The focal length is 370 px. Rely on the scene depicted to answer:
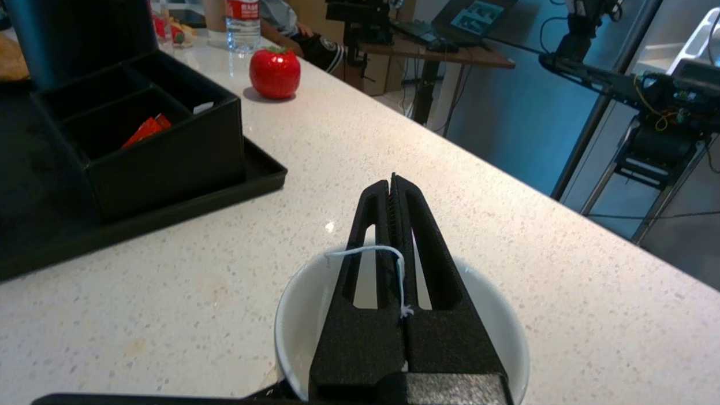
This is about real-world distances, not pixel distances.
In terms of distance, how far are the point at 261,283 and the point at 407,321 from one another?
0.664 feet

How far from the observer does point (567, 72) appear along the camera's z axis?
107.6 cm

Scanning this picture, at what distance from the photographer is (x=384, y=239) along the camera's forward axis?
0.323ft

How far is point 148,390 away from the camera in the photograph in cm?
19.1

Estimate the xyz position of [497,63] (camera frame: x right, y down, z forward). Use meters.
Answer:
(0.422, -0.428, 1.139)

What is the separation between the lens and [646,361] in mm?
237

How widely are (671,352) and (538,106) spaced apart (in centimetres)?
133.4

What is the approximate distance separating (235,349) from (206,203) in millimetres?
139

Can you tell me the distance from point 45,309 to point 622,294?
40.1 centimetres

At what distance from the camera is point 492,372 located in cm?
6.5

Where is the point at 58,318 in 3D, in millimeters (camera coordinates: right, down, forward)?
(-180, 69, 218)

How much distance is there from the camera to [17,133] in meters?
0.385

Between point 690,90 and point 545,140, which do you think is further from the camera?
point 545,140

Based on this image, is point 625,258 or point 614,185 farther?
point 614,185

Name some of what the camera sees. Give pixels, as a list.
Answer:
- cup (313, 319)
- thin white string (402, 275)

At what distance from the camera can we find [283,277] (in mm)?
266

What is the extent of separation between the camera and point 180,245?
0.281 metres

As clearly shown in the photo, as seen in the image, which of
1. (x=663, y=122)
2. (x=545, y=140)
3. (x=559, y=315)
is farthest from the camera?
(x=545, y=140)
